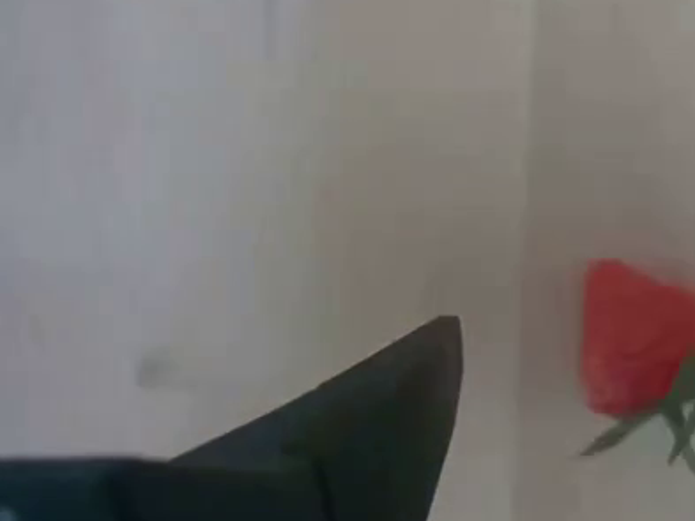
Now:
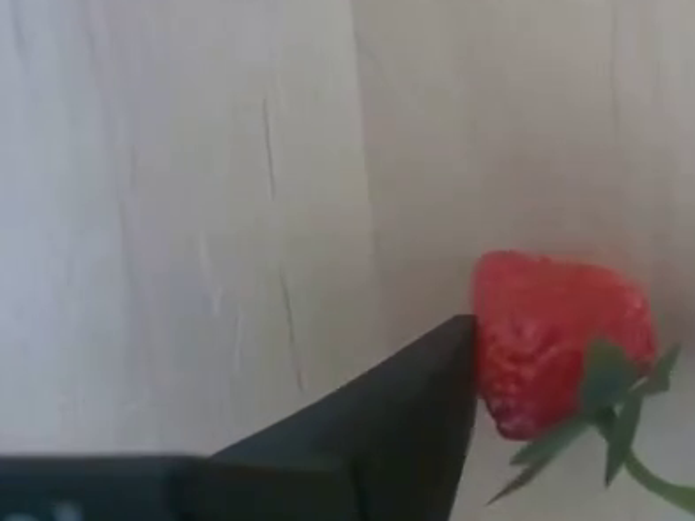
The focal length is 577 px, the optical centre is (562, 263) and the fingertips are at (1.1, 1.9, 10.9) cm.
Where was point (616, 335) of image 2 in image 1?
out of view
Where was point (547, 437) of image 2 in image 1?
[628, 417]
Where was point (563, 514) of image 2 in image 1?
[631, 482]
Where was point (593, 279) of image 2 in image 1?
[682, 297]
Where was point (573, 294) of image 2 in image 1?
[665, 305]
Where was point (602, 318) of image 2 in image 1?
[686, 330]
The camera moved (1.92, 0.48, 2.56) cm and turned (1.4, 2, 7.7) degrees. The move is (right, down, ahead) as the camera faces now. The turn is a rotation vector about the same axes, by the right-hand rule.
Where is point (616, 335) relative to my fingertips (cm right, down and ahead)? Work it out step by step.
Same point in image 1: out of view, so can't triangulate
Estimated depth ~ 9.0 cm
Right of the camera = (x - centre x) * depth / focal length = (616 - 562) * 9.0 / 577 = 0.8 cm
Down from the camera = (y - centre y) * depth / focal length = (335 - 263) * 9.0 / 577 = 1.1 cm
From the fingertips = (right, down, depth) - fingertips = (0.8, 1.1, 9.0) - (1.1, 1.9, 10.9) = (-0.3, -0.8, -1.9) cm
Would closing now pinch that exact spot? maybe
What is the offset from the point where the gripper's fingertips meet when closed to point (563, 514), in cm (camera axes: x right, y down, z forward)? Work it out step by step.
Same point in image 1: (631, 482)
Lens distortion: small
With the camera's turn undone = (631, 482) rotated by (-1.4, -2, -7.7) degrees = (641, 487)
Shift in x = 641 - 563 = 78 px
Pixels from centre = 641 - 562 = 79 px
Depth = (focal length * move right - pixels from centre * move ahead) / shift = (577 * 1.92 - 79 * 2.56) / 78 = (1107.84 - 202.24) / 78 = 905.6 / 78 = 11.6 cm
Right of the camera = (x - centre x) * depth / focal length = (563 - 562) * 11.6 / 577 = 0.0 cm
Down from the camera = (y - centre y) * depth / focal length = (514 - 263) * 11.6 / 577 = 5.0 cm
From the fingertips = (right, down, depth) - fingertips = (0.0, 5.0, 11.6) - (1.1, 1.9, 10.9) = (-1.1, 3.1, 0.7) cm
Would closing now pinch that exact spot? no
